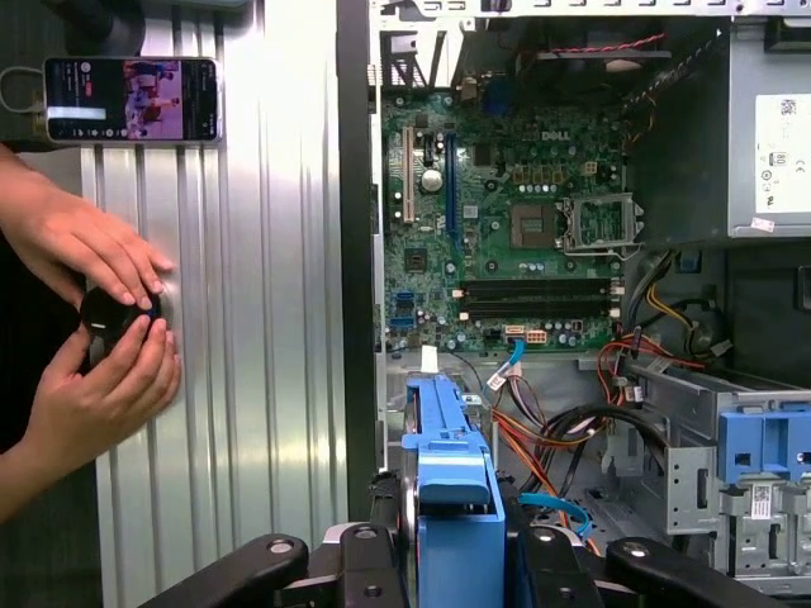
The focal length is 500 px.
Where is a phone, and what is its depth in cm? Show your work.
Location: (131, 100)
Opposite edges: (44, 100), (219, 100)
Size in the image = 219 - 44 = 175 px
Real size ≈ 16.5 cm
Depth = focal length * real size / size in the image = 500 * 16.5 / 175 = 47.1 cm
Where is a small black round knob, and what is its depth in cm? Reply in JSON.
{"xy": [108, 317], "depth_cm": 44.1}
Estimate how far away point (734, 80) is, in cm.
32.9
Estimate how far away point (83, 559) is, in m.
1.363
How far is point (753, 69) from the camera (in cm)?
32.8
